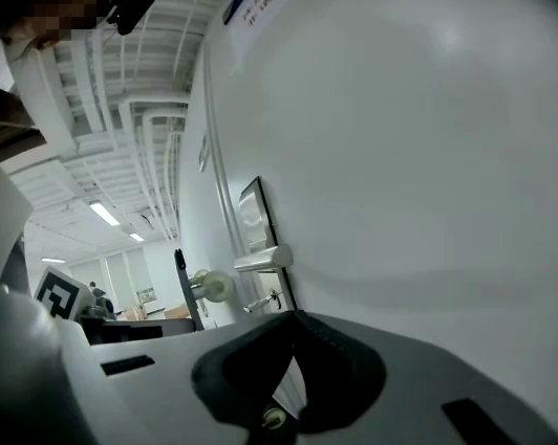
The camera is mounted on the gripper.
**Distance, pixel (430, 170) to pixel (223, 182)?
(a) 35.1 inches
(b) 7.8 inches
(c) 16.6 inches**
c

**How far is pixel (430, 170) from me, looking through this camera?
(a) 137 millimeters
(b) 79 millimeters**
b

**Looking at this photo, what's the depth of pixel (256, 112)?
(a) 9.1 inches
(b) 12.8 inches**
a

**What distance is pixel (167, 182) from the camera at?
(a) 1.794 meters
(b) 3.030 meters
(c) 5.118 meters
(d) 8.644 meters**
a

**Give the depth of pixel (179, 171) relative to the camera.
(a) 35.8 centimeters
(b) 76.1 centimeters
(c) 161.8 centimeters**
c

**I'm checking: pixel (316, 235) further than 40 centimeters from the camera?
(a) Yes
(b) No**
b

